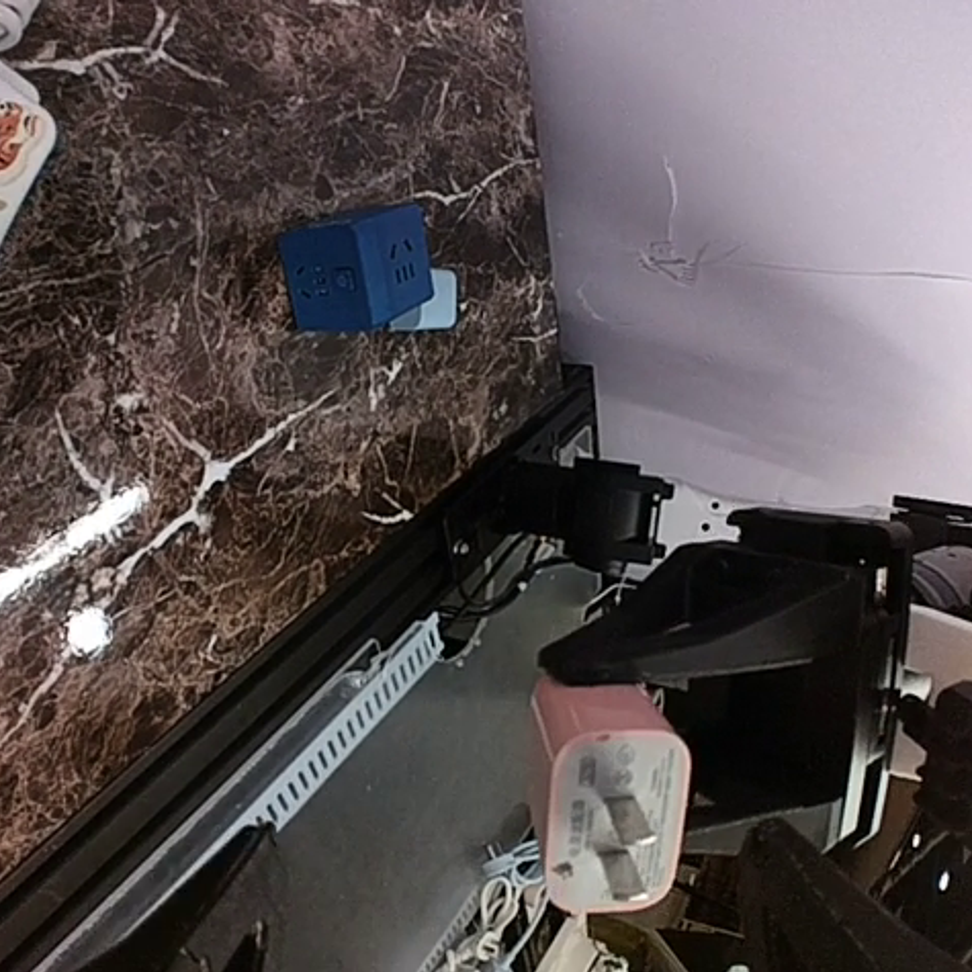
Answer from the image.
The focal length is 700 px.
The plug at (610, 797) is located 4 cm from the end effector's fingertips.
